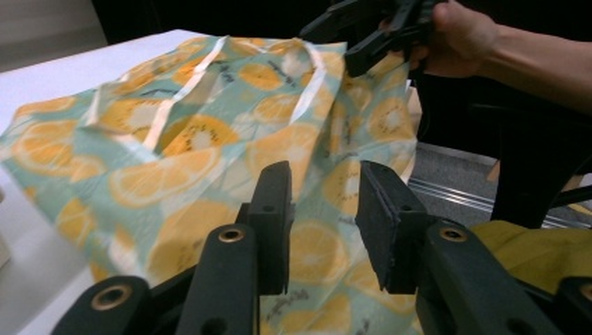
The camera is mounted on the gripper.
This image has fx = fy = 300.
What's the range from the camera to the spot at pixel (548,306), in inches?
2.3in
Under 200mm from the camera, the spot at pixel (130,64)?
No
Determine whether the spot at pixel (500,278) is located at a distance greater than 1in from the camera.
Yes
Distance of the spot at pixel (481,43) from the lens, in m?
0.287m
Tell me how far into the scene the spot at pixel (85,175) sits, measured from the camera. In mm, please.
143mm
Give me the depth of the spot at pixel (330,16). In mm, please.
287mm
